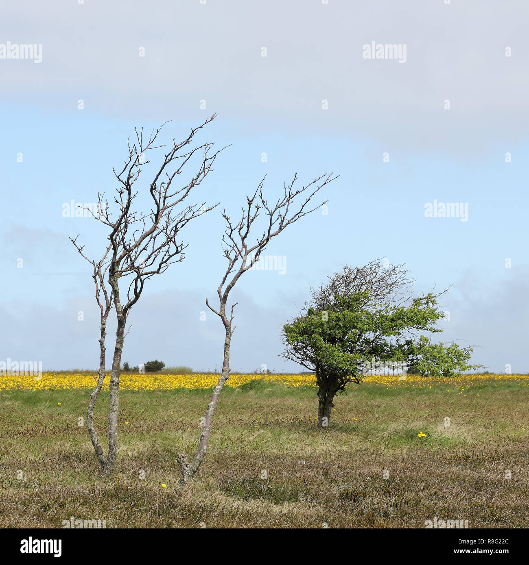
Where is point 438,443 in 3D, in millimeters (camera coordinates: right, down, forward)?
(5026, 4672, 14477)

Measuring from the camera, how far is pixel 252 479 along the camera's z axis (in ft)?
30.7

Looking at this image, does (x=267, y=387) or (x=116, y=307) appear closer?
(x=116, y=307)

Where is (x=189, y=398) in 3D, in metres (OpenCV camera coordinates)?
(-3.72, 5.76, 24.77)

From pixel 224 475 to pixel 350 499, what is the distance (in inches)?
102

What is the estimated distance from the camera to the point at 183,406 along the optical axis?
845 inches

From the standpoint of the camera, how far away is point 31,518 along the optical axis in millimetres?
6789

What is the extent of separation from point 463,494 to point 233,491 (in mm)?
3941

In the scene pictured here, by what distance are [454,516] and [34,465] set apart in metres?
7.98

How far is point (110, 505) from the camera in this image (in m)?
7.35

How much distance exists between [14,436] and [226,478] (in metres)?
7.73

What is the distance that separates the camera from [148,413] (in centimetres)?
1898

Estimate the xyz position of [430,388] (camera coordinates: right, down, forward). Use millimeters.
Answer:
(10402, 6675, 31359)

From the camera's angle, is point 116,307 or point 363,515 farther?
point 116,307

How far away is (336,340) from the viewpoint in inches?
643

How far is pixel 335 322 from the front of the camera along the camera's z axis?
15.9m

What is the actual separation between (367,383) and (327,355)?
20.2m

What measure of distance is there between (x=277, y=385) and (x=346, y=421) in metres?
11.5

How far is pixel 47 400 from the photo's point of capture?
73.1 feet

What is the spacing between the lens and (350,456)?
12.1m
